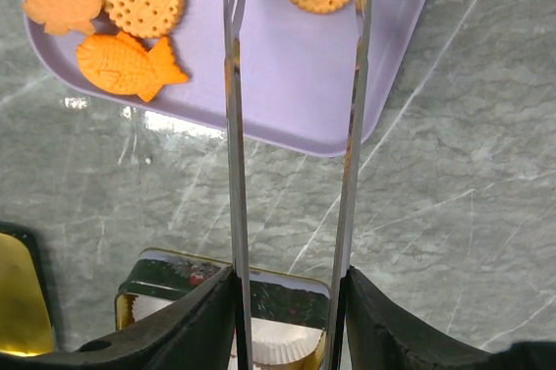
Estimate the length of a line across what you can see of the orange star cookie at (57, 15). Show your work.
True size ~ 3.7 cm
Opposite edges: (27, 15), (97, 15)
Size in the image = 97 - 27 = 70 px
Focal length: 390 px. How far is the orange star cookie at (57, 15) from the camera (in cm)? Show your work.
Depth = focal length * true size / size in the image = 390 * 3.7 / 70 = 20.6 cm
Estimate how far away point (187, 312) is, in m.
0.096
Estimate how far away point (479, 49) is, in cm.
24.3
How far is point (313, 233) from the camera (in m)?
0.317
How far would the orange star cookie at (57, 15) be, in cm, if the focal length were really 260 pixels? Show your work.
Depth = focal length * true size / size in the image = 260 * 3.7 / 70 = 13.7 cm
